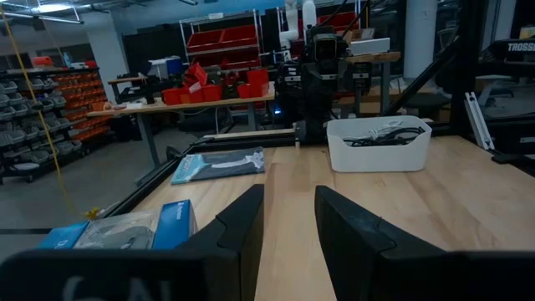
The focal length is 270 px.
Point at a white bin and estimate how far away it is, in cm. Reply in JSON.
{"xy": [393, 158], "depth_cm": 52.8}
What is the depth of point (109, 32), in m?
5.172
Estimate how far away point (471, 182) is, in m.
0.473
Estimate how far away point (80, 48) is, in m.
5.184
